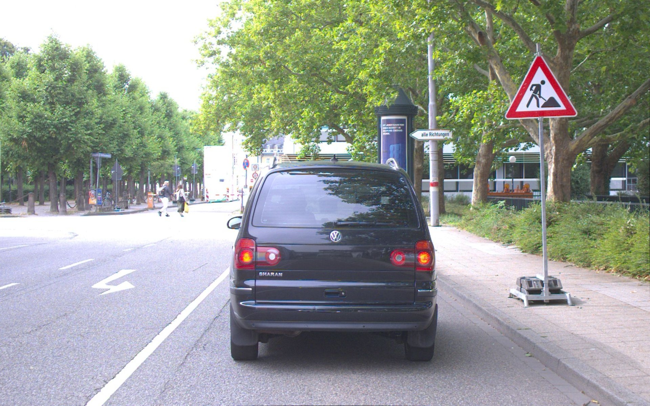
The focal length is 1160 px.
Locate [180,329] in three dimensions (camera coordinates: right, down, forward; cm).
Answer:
(-150, 136, 1219)

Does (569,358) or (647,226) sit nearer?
(569,358)

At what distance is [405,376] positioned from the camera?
30.7ft

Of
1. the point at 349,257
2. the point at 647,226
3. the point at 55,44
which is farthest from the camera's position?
the point at 55,44

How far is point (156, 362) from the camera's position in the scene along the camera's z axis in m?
9.86

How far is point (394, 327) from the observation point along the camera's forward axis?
883 cm

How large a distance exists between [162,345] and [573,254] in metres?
11.7

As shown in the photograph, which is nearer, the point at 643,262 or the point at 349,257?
the point at 349,257

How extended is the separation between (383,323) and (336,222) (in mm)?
840

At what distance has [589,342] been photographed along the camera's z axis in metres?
10.5

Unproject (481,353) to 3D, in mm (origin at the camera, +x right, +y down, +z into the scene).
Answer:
(1471, 1416, 10725)

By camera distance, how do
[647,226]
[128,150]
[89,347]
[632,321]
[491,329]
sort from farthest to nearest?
[128,150] > [647,226] > [491,329] > [632,321] > [89,347]

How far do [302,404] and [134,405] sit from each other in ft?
3.79

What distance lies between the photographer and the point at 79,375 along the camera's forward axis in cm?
899

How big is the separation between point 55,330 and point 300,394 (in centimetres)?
442

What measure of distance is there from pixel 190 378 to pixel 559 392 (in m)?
2.83

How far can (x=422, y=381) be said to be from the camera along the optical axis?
9.13m

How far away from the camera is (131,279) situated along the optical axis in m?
18.5

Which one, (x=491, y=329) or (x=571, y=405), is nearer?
(x=571, y=405)

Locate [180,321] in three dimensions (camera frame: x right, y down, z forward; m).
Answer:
(-1.59, 1.36, 12.96)

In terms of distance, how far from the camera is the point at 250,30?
153ft

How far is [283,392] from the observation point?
8.59m

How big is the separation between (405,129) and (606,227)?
81.8 ft
